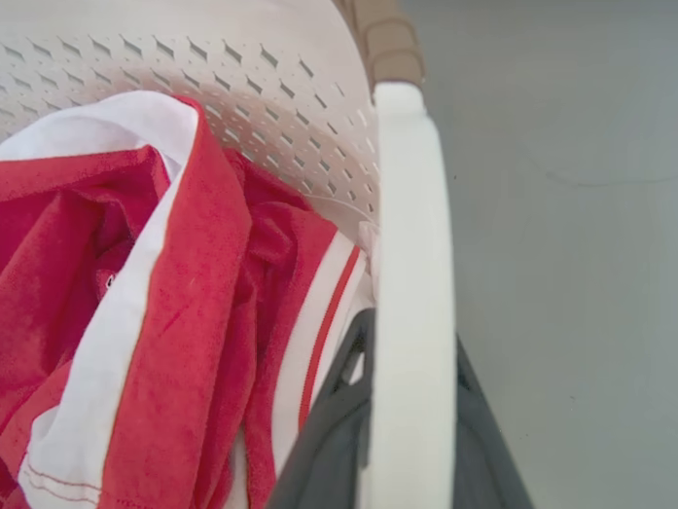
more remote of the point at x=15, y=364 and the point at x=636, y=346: The point at x=636, y=346
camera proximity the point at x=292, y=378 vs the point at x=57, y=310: The point at x=292, y=378
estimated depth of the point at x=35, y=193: 17.3 cm
